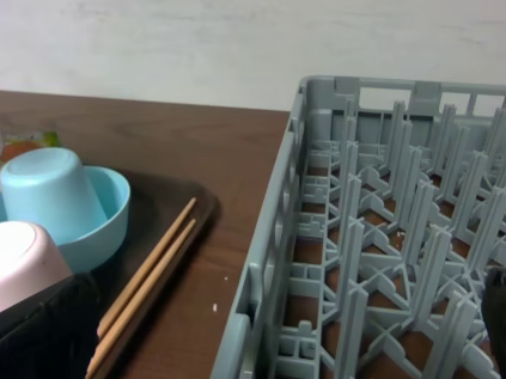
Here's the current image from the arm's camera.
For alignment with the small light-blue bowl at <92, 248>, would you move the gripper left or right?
left
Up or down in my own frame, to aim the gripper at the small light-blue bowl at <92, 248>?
down
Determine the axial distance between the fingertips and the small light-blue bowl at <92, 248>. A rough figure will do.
0.17 meters
